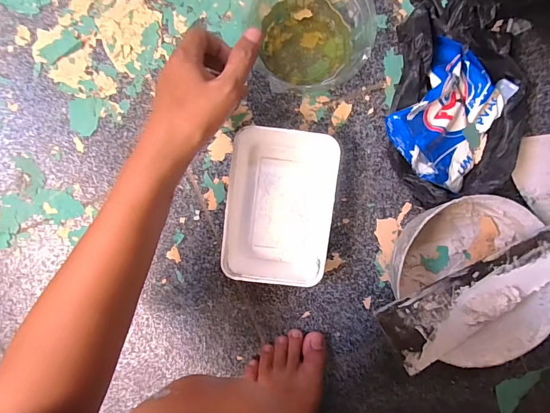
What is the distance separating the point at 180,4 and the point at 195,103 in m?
0.203

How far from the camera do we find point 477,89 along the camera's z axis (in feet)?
1.330

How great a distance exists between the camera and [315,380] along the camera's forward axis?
436mm

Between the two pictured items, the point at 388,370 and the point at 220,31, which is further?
the point at 388,370

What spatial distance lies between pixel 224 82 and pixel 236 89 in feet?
0.036

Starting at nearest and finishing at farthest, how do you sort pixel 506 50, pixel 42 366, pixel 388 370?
pixel 42 366 → pixel 506 50 → pixel 388 370

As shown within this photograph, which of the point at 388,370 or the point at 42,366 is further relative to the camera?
the point at 388,370

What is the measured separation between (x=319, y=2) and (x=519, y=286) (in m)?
0.378

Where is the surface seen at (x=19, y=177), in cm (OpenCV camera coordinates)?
(-30.2, -3.5, 42.8)

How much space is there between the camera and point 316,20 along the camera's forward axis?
1.334 feet

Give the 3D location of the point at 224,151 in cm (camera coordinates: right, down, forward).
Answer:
(-6.1, -6.6, 43.1)

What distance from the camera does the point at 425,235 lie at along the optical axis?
438 mm

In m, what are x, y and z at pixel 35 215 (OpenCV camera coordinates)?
(-0.288, 0.011, 0.435)

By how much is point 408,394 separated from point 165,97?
46.3 cm

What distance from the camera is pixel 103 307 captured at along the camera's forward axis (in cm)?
27.7

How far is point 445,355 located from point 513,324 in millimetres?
102

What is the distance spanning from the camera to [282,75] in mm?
414

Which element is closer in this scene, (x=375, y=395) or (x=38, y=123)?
(x=38, y=123)

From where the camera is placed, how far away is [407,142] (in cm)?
37.0

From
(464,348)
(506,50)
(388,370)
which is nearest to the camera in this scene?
(506,50)

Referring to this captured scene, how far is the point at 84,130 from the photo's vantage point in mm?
424

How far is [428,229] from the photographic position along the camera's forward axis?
1.436ft

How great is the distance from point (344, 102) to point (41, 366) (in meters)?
0.382
